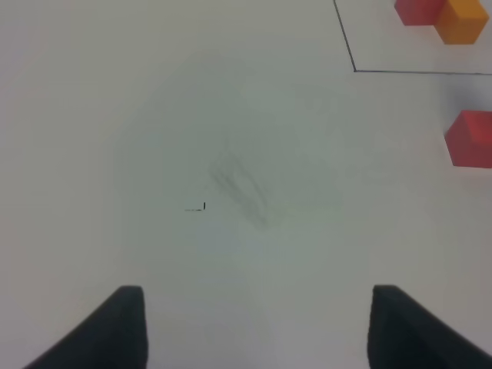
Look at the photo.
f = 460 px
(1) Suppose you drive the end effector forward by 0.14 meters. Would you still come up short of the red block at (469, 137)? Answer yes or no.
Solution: Yes.
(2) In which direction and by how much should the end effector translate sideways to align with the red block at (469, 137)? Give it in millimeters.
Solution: 215 millimeters right.
